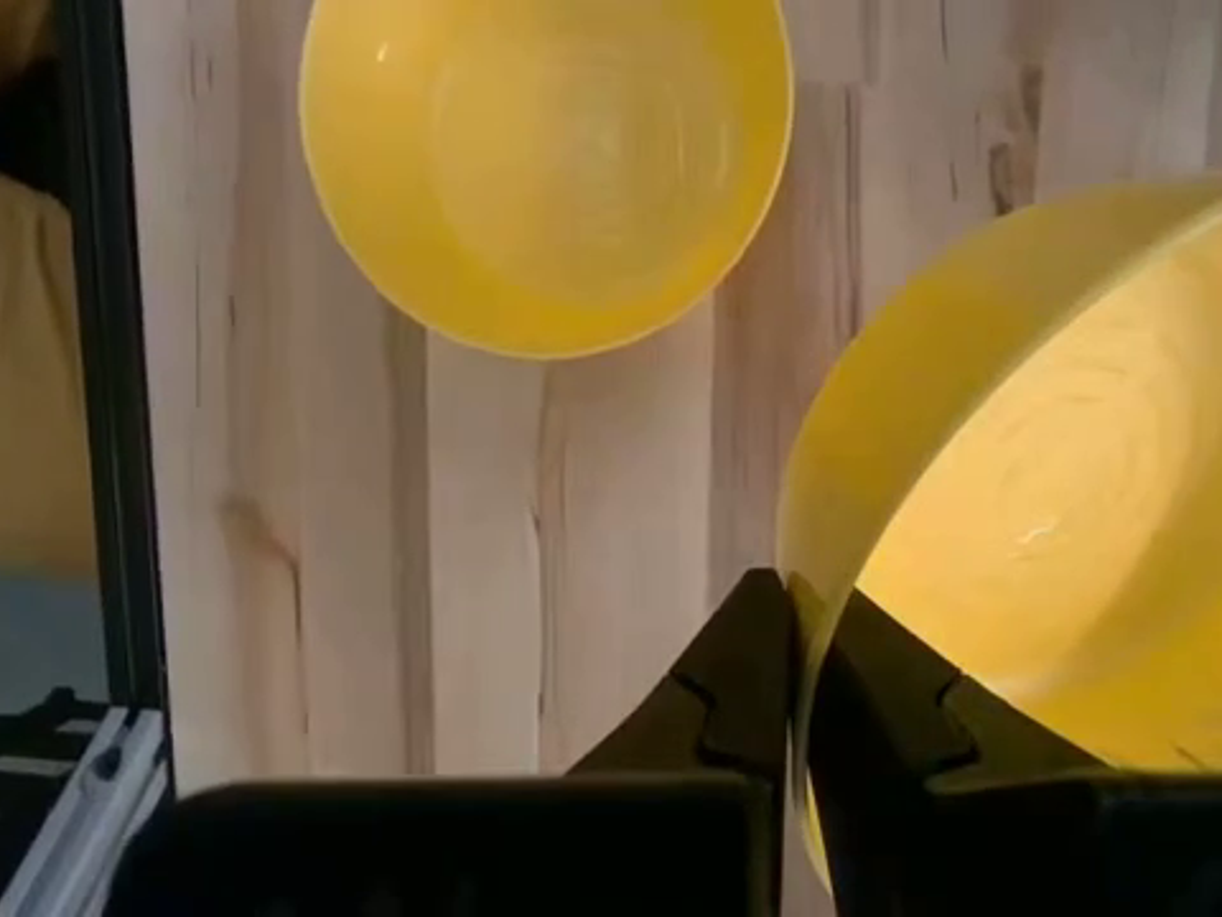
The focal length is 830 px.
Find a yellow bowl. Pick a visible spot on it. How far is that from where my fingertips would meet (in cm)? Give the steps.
Where the fingertips would meet: at (795, 601), depth ≈ 10.9 cm
Yellow bowl: at (546, 136), depth ≈ 23.6 cm
Forward = object depth - fingertip depth = 23.6 - 10.9 = 12.7 cm
Right of the fingertips ≈ -5.9 cm
Down from the fingertips ≈ -11.2 cm
Straight-line distance = √(forward² + right² + down²) = √(12.7² + (-5.9)² + (-11.2)²) = 17.9 cm
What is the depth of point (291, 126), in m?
0.248
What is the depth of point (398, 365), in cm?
25.4
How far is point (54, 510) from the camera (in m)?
0.434
